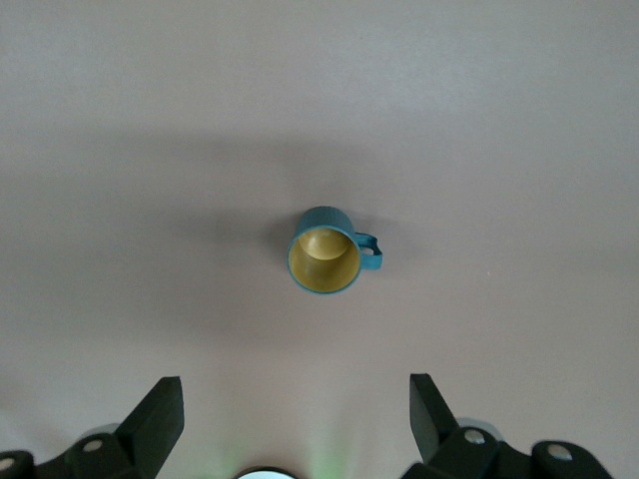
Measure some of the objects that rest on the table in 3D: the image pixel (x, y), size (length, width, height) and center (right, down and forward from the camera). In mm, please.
1. blue mug: [326, 255]; [103, 91, 72]; [13, 6, 474] mm

